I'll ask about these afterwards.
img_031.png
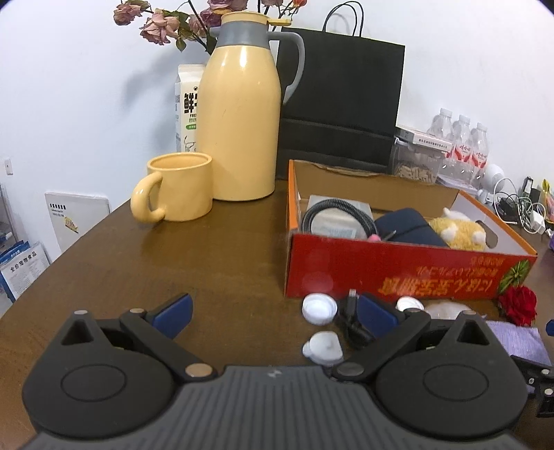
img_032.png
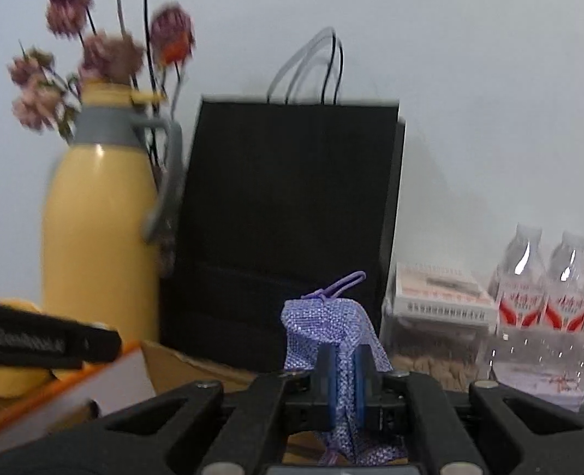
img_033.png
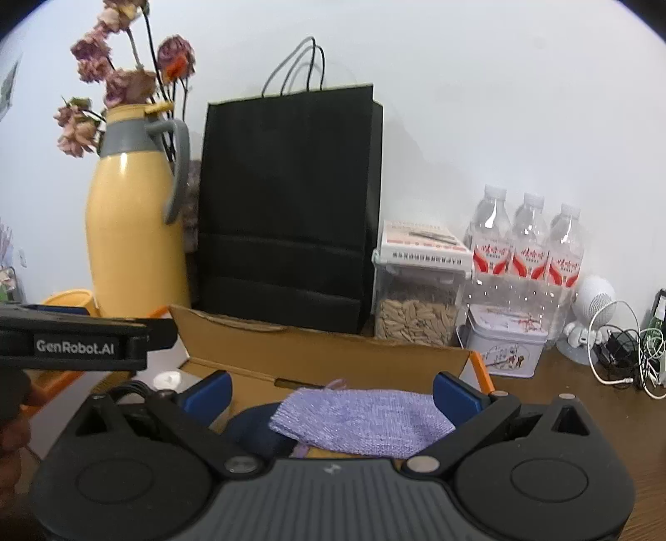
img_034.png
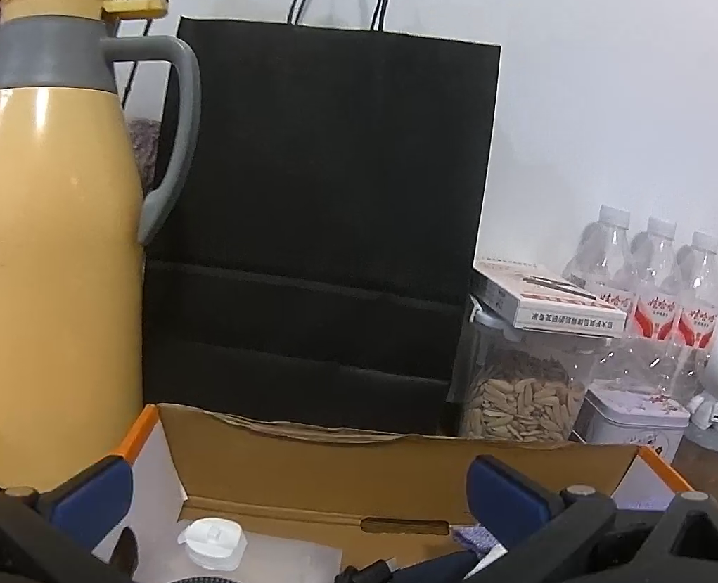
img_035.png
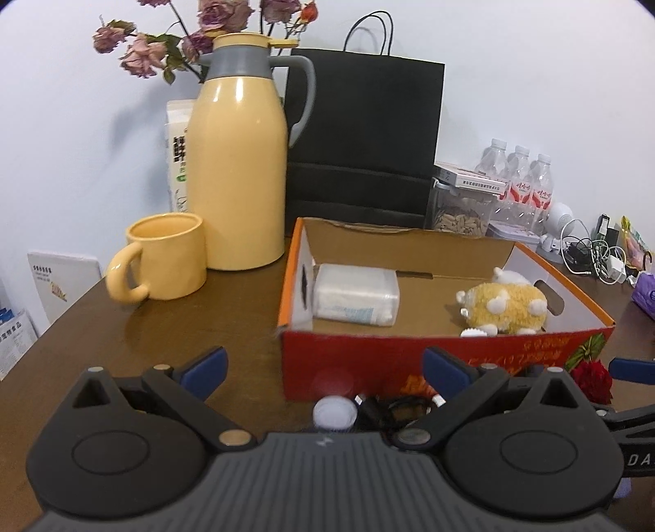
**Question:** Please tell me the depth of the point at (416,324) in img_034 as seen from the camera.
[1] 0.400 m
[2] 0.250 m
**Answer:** 1

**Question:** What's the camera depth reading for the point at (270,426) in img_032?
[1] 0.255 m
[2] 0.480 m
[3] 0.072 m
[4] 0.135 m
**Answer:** 3

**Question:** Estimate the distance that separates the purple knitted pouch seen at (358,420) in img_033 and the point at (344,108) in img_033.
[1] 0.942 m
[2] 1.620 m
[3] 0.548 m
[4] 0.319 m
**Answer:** 4

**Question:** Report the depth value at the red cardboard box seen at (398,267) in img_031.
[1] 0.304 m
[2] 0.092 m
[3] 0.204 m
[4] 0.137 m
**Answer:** 3

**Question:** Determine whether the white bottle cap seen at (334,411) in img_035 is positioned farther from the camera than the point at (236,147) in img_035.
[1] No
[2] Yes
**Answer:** 1

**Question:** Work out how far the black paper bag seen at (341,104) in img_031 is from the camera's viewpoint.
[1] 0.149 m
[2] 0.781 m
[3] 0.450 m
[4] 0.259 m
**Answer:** 3

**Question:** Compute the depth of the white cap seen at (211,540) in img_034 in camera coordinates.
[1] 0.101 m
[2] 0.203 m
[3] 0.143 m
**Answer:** 2

